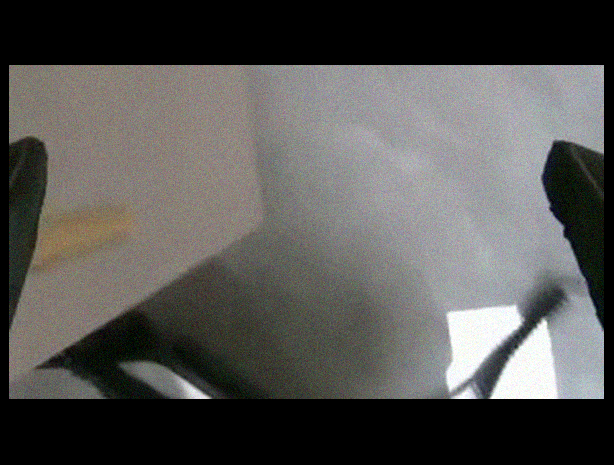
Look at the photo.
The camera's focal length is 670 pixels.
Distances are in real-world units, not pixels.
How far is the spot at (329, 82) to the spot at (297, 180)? 0.115 m.
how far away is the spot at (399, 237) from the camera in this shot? 0.750 m.
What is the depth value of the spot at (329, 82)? 0.733 m.
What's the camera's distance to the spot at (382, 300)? 0.770 m.
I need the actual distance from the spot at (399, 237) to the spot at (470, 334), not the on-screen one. 0.137 m.
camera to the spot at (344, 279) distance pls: 0.768 m.
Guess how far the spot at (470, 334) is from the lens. 0.771 m.
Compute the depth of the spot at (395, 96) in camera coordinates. 0.727 m.
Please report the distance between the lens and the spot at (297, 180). 0.750 m.
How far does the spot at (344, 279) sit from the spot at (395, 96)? 0.213 m.
